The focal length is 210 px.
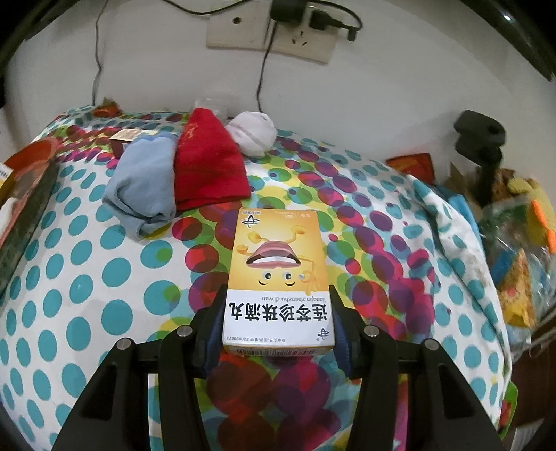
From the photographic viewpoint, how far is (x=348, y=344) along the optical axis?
6.9 centimetres

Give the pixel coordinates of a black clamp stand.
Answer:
(481,146)

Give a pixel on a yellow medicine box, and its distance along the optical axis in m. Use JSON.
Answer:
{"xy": [278, 274], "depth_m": 0.101}

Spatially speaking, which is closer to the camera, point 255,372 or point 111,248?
point 255,372

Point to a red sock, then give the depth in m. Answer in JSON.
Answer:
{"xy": [208, 167], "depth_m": 0.161}

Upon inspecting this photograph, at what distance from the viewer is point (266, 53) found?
19.8 centimetres

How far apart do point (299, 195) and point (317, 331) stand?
0.137 metres

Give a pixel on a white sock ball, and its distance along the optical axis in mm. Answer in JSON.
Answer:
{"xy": [253, 134], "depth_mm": 196}

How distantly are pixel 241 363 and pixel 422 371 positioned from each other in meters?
0.090

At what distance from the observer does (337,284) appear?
0.144 metres

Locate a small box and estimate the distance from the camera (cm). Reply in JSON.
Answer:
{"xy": [126, 136], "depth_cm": 17.2}

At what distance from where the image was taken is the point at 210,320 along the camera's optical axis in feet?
0.267

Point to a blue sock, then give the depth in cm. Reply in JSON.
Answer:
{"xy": [142, 187], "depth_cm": 11.6}

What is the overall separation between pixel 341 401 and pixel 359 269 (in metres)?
0.098

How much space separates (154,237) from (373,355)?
0.153 m

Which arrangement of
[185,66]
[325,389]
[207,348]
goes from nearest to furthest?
[207,348]
[325,389]
[185,66]

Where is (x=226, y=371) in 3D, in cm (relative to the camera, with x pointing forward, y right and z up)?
(9.7, -2.7, -7.3)

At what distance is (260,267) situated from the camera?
0.103 meters

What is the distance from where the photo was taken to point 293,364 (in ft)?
0.346

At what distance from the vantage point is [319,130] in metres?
0.276

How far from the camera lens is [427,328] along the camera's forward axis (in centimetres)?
10.9

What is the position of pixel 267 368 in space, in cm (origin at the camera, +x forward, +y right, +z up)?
(10.2, -0.5, -7.3)

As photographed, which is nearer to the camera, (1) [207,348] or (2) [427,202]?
(1) [207,348]
